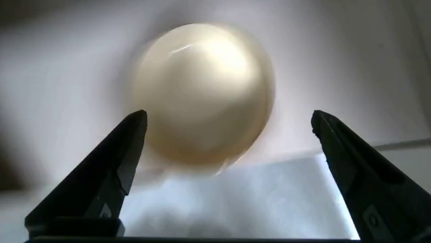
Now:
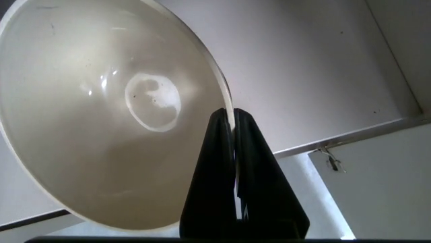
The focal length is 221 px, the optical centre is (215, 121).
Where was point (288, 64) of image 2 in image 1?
[323, 64]
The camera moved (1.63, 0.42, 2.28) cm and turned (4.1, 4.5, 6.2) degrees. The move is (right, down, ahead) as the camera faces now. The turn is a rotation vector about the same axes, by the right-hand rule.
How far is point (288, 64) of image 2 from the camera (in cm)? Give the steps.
Match in image 1: (323, 64)
Lens distortion: small
With the camera's turn undone = (323, 64) rotated by (-4.1, -4.5, -6.2) degrees = (295, 72)
Shift in y = 72 - 64 = 8 px, too small to triangulate
Depth ≈ 24.6 cm
